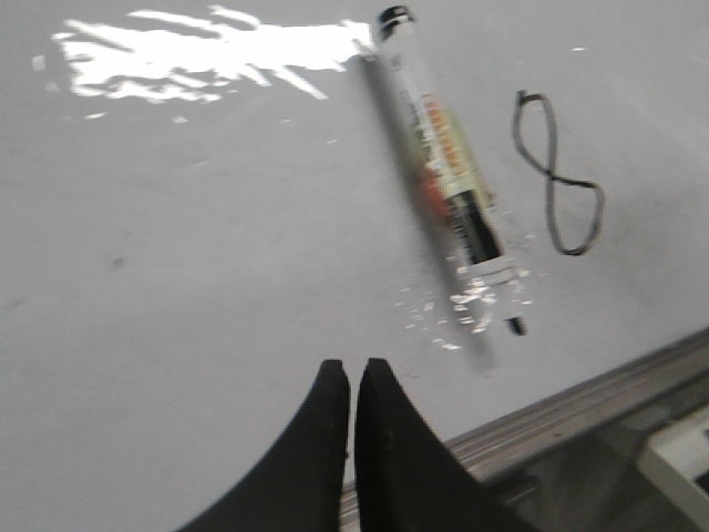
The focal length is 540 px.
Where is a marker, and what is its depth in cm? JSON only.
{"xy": [456, 194], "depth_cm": 21.1}
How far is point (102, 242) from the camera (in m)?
0.166
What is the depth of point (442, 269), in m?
0.217
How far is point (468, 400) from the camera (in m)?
0.209
